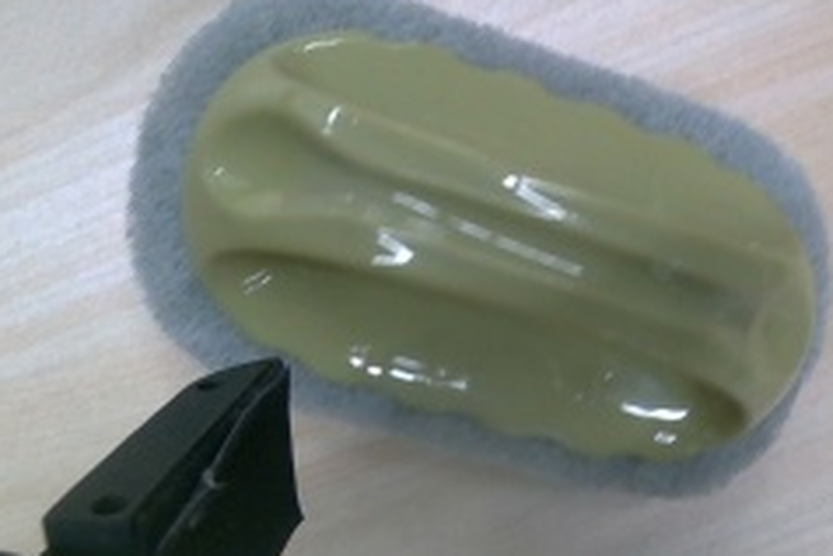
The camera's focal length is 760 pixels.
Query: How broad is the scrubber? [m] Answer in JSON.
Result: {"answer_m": 0.088}
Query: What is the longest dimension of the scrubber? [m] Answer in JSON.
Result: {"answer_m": 0.142}
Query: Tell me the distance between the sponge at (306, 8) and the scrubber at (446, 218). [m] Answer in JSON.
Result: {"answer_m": 0.060}
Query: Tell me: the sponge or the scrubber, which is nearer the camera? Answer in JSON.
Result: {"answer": "scrubber"}
